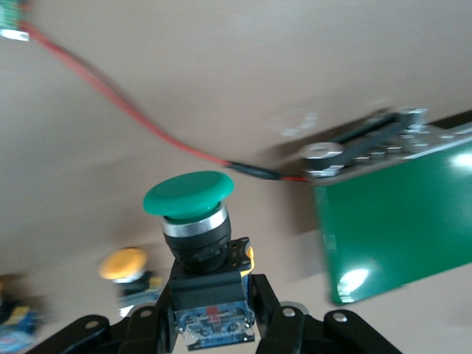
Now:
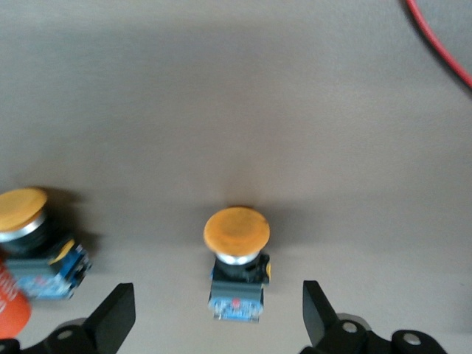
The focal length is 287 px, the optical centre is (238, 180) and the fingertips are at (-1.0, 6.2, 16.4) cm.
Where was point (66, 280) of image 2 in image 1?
[28, 333]
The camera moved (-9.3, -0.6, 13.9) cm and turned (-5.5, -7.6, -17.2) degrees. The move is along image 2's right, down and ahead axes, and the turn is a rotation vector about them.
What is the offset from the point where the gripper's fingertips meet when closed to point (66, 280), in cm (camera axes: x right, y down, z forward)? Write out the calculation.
Match in image 1: (28, 333)
Lens distortion: small
Without the rotation = (28, 333) rotated by (5.5, 7.6, 17.2) degrees = (60, 234)
Disparity in y = 234 - 280 = -46 px
Pixels from centre = 234 - 180 = 54 px
Depth = (focal length * move down - pixels from centre * move ahead) / disparity = (287 * (-0.6) - 54 * 13.9) / (-46) = (-172.2 - 750.6) / (-46) = -922.8 / (-46) = 20.1 cm
Right of the camera ~ -12.2 cm
Down from the camera ~ 7.1 cm
Offset = (right, down, depth) - fingertips = (-12.2, 7.1, 20.1) - (-1.0, 6.2, 16.4) = (-11.2, 0.9, 3.7) cm
Between the fingers? no
